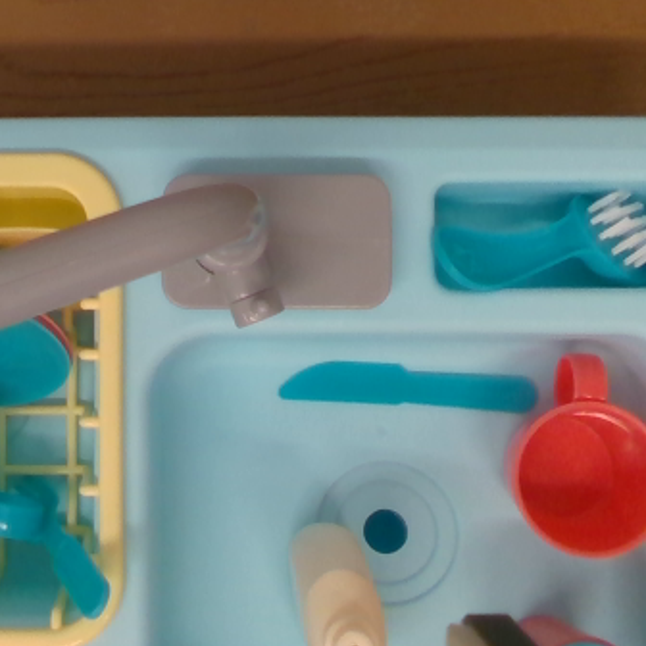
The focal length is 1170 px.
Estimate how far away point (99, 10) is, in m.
0.558
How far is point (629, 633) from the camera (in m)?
0.489
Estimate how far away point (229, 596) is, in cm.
49.8
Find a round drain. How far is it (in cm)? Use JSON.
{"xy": [391, 504], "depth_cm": 49.8}
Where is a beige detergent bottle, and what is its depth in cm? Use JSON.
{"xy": [339, 604], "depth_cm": 39.8}
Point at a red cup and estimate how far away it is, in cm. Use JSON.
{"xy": [587, 466], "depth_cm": 49.0}
